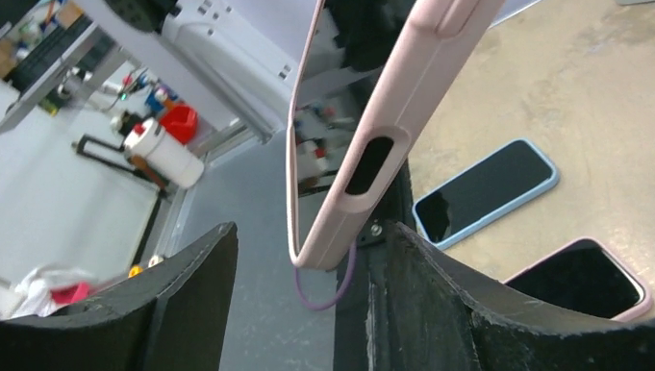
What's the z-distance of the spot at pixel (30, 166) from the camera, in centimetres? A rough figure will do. 246 cm
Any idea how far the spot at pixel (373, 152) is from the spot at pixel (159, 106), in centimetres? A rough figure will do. 176 cm
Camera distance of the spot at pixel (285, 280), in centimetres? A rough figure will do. 58 cm
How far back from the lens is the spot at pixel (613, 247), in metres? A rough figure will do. 0.36 m
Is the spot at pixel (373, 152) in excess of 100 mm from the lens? no
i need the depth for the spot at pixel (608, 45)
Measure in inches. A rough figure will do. 19 in
